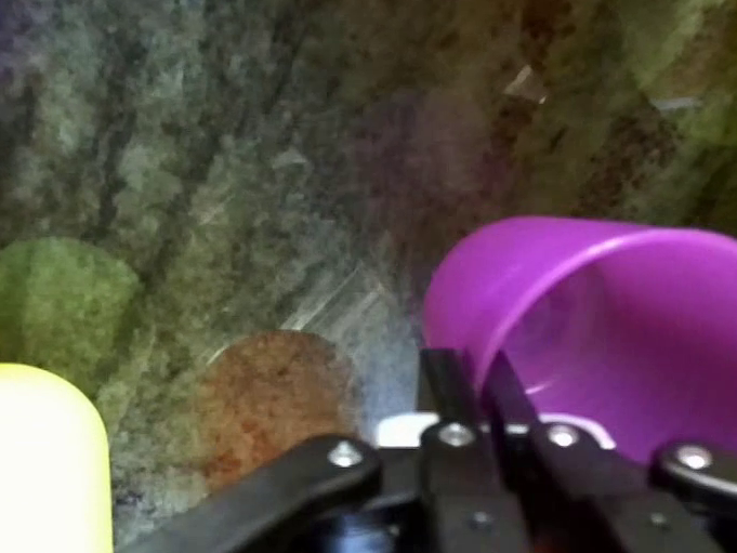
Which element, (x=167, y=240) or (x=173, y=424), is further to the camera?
(x=173, y=424)

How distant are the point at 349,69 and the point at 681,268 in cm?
10.0

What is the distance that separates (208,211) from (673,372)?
0.429ft

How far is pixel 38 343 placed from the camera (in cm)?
23.1

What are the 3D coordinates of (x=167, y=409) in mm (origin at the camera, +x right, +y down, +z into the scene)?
(-64, 42, 247)

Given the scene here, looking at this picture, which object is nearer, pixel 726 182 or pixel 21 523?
pixel 21 523

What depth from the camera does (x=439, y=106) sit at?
0.753 feet

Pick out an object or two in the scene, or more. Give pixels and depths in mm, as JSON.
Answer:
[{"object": "purple cup", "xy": [684, 338], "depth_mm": 196}]

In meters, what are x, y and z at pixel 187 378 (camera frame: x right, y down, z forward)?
(-0.057, 0.032, 0.244)

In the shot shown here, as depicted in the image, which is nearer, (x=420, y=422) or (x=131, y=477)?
(x=420, y=422)

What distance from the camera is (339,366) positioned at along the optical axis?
0.832 ft

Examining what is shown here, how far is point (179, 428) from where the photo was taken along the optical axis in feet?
0.820

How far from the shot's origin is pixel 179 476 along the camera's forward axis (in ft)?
0.842

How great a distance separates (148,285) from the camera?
23.1cm

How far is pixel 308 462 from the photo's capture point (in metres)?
0.116

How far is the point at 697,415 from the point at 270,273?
12.1 centimetres

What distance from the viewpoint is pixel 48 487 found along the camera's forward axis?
0.176 metres

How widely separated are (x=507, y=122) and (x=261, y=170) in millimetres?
72
